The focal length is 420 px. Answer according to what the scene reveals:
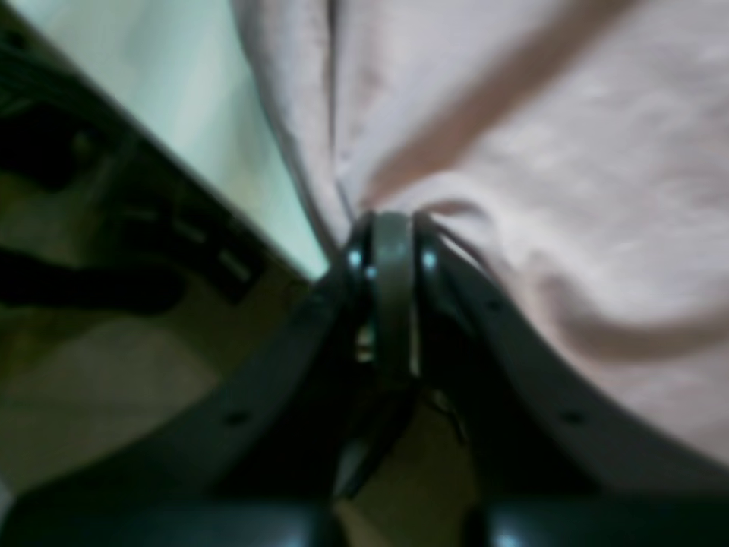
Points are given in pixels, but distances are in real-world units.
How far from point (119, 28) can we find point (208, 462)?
0.580ft

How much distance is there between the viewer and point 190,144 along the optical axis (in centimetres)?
15.6

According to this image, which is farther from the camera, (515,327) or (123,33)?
(123,33)

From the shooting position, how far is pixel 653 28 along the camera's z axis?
0.12m

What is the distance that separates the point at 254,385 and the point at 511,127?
113mm

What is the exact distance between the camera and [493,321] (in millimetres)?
75

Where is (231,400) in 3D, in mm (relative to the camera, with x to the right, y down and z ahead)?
(-19, 19, 63)

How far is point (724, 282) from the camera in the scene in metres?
0.11

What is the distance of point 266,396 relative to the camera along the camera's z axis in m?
0.06

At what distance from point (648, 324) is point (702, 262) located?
0.082ft

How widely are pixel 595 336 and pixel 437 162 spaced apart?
0.230 ft

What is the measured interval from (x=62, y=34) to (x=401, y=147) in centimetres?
14.5

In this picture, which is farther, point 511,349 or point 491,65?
point 491,65

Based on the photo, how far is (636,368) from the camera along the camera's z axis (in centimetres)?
11.5

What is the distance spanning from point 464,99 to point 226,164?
85mm

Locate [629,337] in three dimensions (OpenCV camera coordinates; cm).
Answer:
(7.7, 1.9, 11.3)

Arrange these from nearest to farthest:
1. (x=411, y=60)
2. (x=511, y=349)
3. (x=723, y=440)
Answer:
(x=511, y=349) < (x=723, y=440) < (x=411, y=60)

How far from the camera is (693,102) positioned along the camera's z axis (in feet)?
0.39

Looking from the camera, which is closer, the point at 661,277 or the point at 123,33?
the point at 661,277

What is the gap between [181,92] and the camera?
0.518 feet

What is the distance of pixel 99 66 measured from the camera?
0.17 metres

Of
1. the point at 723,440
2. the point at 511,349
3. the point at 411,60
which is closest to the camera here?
the point at 511,349

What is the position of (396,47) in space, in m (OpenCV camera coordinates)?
(0.011, -0.076, 0.140)
